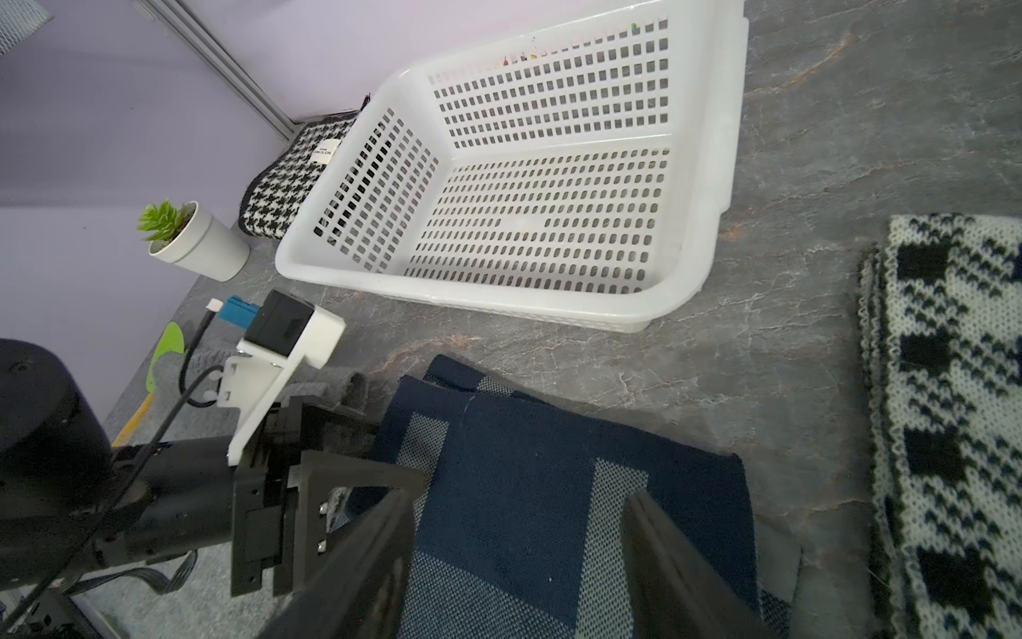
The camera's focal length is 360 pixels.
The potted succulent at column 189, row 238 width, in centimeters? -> 8.3 centimeters
